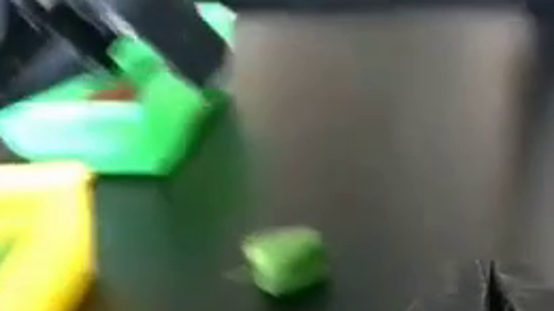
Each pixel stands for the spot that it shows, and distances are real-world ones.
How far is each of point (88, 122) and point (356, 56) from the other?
22.5 cm

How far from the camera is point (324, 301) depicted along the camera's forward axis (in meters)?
0.335

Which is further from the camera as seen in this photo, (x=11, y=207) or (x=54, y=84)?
(x=11, y=207)

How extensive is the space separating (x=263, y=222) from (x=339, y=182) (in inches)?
2.12

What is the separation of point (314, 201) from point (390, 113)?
0.108m

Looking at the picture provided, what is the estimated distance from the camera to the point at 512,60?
1.700 feet

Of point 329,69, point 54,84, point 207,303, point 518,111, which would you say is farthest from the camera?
point 329,69

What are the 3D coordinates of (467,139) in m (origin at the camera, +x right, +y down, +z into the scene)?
(0.124, -0.011, 0.436)

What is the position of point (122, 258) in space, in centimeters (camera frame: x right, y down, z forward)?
(-7.9, 5.5, 39.2)

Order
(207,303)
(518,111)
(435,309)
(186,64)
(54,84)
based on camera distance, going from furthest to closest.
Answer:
(518,111)
(207,303)
(54,84)
(186,64)
(435,309)

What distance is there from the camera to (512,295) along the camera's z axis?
84mm

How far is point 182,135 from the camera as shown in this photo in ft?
1.575

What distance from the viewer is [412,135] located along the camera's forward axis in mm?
450

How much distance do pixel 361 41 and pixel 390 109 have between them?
12.4 centimetres

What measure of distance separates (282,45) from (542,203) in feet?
0.991

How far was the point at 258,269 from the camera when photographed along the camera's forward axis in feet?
1.110

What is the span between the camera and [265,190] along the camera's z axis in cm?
42.5

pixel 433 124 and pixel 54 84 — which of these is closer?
pixel 54 84

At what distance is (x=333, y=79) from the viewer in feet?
1.769

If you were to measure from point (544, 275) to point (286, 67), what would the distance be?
1.008 ft

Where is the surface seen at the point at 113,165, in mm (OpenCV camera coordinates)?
(-97, 6, 459)

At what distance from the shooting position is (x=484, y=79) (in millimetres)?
501

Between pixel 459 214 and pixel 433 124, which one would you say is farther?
pixel 433 124
